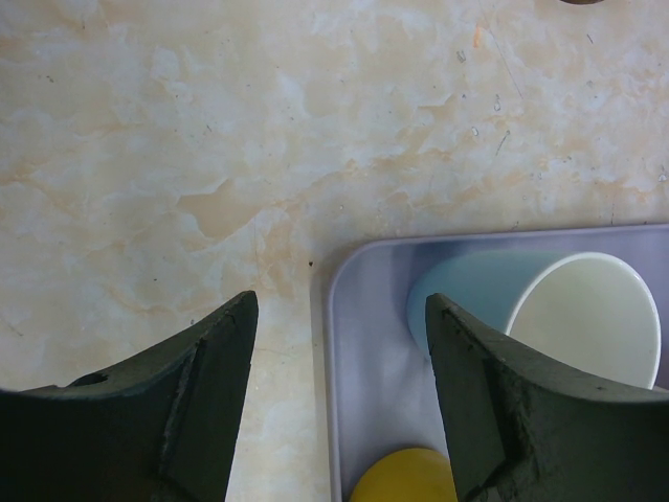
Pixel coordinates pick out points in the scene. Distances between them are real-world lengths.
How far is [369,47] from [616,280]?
17.9cm

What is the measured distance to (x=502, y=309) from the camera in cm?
15.8

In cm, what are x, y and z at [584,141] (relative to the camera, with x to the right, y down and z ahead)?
(17.6, -7.7, 28.3)

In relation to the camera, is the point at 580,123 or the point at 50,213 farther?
the point at 580,123

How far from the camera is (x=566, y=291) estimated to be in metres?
0.20

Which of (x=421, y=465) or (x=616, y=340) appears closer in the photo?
(x=616, y=340)

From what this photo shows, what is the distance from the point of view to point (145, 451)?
66 mm

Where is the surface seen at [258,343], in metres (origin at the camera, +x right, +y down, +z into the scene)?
(-0.043, 0.052, 0.230)

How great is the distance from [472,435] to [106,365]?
189 mm

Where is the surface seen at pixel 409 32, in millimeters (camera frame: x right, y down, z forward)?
(45, -132, 245)

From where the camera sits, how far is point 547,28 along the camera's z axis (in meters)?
0.27

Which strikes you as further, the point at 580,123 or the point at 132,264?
the point at 580,123

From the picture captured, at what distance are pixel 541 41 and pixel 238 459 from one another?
32.6 cm

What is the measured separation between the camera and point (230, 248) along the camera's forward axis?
223 mm

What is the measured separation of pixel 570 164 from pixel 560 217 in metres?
0.04

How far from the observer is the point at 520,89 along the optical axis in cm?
26.8

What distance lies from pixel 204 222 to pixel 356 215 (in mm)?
85

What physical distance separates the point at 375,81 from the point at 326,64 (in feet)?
0.10

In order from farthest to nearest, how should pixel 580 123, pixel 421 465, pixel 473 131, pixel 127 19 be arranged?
pixel 580 123 → pixel 473 131 → pixel 421 465 → pixel 127 19

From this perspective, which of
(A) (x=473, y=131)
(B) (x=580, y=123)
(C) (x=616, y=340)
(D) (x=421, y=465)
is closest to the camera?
(C) (x=616, y=340)

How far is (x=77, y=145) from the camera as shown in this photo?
0.20m

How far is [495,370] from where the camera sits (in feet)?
0.27

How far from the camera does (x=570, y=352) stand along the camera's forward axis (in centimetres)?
19.9
